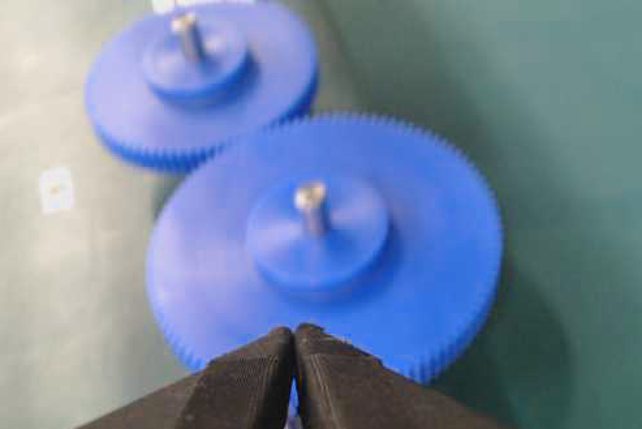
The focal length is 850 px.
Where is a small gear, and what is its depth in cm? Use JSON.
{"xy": [198, 77], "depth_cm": 40.9}
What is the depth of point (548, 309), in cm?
38.1
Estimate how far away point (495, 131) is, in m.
0.45
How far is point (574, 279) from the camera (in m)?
0.39
